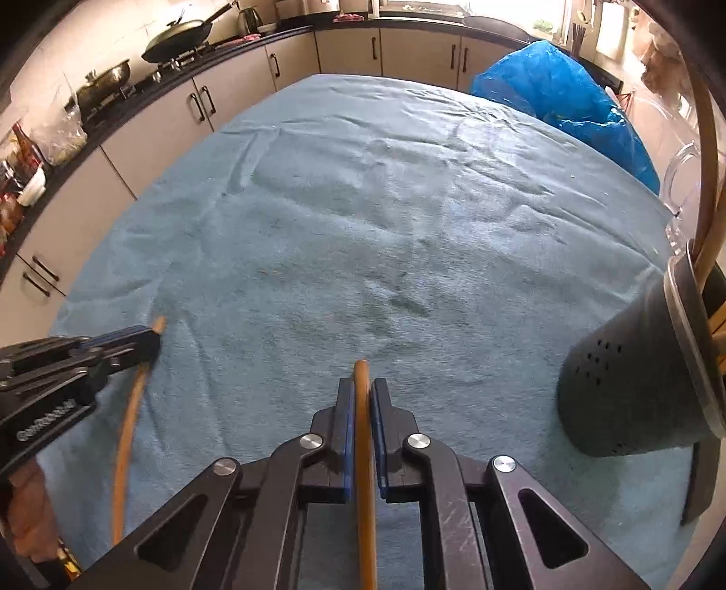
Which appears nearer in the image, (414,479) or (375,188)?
(414,479)

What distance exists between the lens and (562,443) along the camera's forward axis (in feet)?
0.349

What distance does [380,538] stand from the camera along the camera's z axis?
0.096 metres

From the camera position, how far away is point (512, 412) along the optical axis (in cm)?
11.8

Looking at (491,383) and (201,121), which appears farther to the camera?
(201,121)

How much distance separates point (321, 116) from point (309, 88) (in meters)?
0.134

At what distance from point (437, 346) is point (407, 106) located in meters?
0.292

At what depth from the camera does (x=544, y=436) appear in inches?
4.32

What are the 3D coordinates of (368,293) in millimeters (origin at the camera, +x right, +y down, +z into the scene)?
(6, -11, 151)

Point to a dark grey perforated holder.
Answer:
[635, 386]

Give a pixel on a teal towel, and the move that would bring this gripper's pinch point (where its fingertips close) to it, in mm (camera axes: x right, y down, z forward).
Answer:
(363, 218), offset (3, -100, 47)

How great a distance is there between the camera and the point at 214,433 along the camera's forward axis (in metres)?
0.121

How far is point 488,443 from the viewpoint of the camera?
0.113 meters

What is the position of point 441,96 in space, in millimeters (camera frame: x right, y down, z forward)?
(112, -291, 277)

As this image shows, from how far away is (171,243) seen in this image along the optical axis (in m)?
0.183

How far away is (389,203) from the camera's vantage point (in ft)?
0.594

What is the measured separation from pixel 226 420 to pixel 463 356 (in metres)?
0.125

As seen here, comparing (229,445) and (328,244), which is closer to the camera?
(229,445)

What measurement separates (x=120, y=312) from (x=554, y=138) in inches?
19.54

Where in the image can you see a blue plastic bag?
(563, 100)
